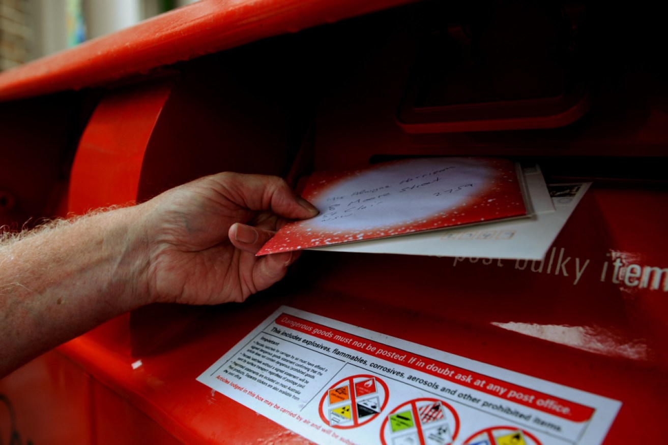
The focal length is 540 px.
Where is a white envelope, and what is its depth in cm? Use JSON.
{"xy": [492, 232], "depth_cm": 33.2}
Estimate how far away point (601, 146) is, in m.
0.404
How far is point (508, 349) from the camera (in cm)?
37.2
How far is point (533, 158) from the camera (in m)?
0.441
